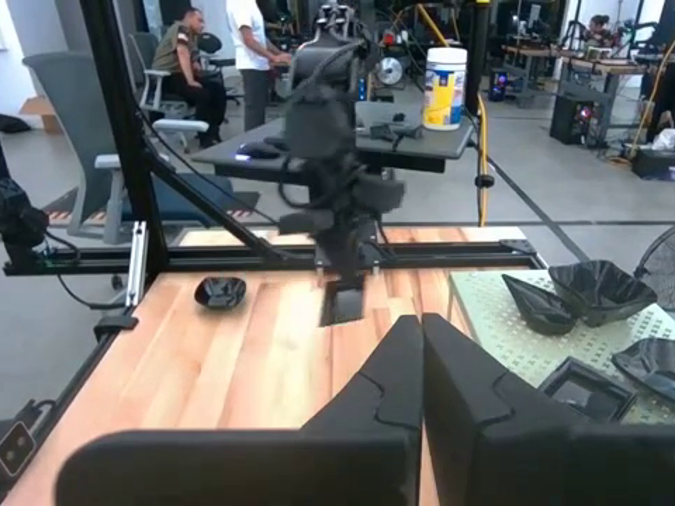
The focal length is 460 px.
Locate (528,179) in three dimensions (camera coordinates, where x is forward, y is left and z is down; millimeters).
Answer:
(3581, -1551, -599)

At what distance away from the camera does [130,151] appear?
0.760 m

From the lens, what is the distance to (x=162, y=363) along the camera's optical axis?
0.649 meters

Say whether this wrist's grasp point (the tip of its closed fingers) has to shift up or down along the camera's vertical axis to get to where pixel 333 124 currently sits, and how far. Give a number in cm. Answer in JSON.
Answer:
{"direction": "up", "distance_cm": 14.7}

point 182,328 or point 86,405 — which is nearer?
point 86,405

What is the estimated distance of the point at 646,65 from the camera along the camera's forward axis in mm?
3844

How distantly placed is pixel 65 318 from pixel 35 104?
271.9 centimetres

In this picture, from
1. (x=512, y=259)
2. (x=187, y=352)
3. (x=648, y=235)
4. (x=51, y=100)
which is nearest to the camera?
(x=187, y=352)

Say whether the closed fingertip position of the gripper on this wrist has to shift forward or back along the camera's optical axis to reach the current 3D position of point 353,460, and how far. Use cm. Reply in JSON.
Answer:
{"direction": "back", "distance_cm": 7.3}

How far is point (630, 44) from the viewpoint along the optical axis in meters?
4.312

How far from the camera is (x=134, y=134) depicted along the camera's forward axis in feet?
2.459

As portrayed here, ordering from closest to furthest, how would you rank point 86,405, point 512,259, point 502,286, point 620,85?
point 502,286
point 86,405
point 512,259
point 620,85

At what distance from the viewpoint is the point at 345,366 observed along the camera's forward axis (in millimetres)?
632

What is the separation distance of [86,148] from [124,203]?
0.254 metres

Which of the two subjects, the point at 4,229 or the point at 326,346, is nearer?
the point at 326,346

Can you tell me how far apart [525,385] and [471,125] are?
1.329 metres

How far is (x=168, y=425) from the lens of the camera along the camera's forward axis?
55.3cm

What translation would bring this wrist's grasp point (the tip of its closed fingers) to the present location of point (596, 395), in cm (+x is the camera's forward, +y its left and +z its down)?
(25.6, -19.8, 10.1)

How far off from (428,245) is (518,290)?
436 millimetres

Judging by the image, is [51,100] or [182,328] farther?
[51,100]

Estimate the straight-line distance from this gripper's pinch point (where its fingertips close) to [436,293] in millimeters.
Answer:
701

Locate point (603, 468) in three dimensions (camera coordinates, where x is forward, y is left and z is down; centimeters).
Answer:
(3.4, -2.1, 1.7)

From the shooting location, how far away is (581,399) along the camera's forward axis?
36.3cm

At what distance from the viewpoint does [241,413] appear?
1.855 ft

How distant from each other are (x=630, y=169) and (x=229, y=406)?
4301 millimetres

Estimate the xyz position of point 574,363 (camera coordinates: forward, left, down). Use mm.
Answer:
(388, -212, 99)

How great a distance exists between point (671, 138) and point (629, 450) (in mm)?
4686
